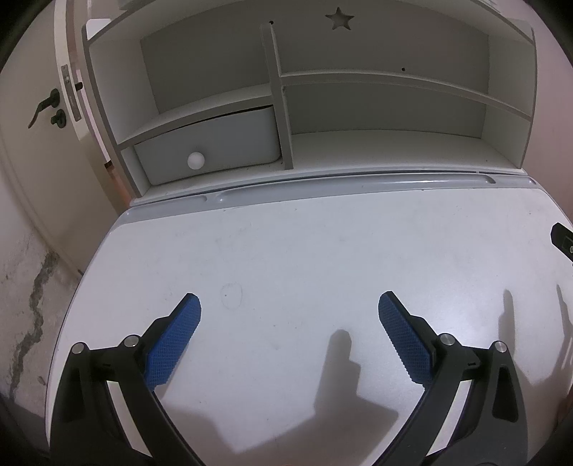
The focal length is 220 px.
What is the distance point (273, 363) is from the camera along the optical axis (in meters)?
0.140

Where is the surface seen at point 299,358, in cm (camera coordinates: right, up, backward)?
(0.9, -9.0, -14.0)

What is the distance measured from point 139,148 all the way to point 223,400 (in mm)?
361

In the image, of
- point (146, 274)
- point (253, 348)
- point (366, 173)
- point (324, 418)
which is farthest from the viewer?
point (366, 173)

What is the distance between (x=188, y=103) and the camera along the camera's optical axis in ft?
1.162

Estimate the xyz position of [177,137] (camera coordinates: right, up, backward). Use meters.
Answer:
(-0.161, 0.141, -0.276)

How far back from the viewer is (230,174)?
0.316 metres

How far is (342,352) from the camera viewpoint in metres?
0.138

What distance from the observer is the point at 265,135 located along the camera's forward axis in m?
0.282

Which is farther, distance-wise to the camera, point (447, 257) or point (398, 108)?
point (398, 108)

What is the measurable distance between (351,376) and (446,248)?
6.42 inches

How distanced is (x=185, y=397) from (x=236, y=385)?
0.045m

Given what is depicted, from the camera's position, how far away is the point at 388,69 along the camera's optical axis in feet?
0.959

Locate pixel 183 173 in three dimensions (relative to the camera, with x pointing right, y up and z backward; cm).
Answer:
(-16.7, 9.7, -32.1)

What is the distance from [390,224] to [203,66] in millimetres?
421

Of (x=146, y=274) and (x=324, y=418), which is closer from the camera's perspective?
(x=324, y=418)

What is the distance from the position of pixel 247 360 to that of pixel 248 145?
26.2cm

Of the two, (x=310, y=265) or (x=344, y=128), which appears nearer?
(x=310, y=265)

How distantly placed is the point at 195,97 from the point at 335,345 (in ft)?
1.522

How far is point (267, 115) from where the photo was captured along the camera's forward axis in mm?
261

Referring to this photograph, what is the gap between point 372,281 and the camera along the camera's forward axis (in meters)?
0.178

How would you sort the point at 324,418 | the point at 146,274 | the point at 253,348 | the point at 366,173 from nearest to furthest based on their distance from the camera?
1. the point at 324,418
2. the point at 253,348
3. the point at 146,274
4. the point at 366,173

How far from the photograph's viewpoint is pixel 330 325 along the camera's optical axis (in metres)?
0.156
